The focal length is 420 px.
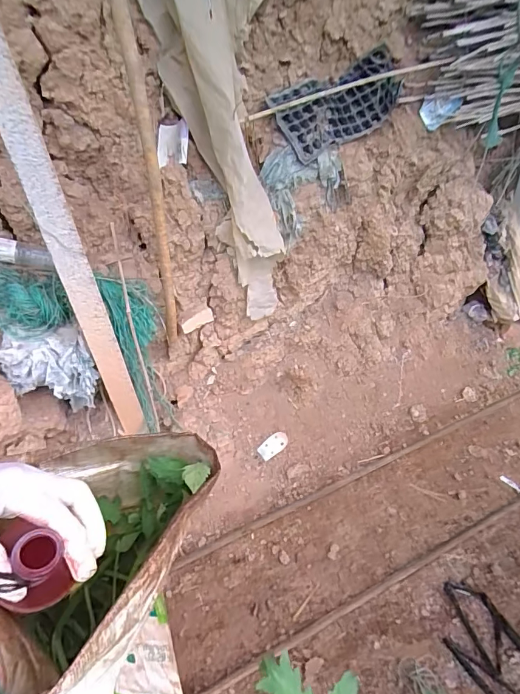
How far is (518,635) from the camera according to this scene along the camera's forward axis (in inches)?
40.09

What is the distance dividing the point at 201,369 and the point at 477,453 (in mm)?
961

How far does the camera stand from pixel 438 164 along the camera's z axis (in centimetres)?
147.3

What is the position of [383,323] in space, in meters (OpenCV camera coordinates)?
(0.452, -0.086, 1.556)

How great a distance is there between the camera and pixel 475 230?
1560mm

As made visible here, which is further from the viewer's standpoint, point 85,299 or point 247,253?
point 247,253

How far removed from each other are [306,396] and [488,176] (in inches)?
44.66

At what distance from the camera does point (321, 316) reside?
151.1 cm

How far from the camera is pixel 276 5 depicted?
4.194 ft

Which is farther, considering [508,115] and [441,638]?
[508,115]

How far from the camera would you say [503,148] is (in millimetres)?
1645

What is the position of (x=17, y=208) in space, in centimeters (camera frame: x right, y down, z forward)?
(-61.3, -35.1, 106.9)

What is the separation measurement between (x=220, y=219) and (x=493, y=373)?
119.8 centimetres

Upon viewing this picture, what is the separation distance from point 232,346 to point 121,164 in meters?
0.644

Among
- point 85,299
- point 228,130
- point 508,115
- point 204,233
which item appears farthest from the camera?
point 508,115

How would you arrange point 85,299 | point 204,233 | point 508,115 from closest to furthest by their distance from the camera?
1. point 85,299
2. point 204,233
3. point 508,115

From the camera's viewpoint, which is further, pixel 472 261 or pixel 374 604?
pixel 472 261

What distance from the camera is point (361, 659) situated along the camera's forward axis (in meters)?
1.006

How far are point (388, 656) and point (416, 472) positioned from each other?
0.537 metres

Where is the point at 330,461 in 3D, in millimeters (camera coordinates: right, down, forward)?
(235, 383, 1415)

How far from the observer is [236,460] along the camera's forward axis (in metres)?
1.382

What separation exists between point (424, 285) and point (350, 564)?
1.017 metres

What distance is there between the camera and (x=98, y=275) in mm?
1129
